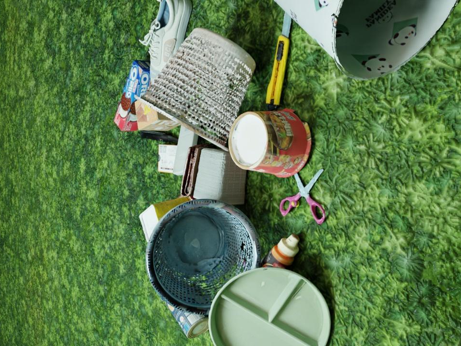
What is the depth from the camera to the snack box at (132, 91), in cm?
126.6
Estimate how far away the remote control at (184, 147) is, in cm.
107.7
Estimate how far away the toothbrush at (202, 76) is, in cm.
105.5
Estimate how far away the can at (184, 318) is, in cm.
110.5
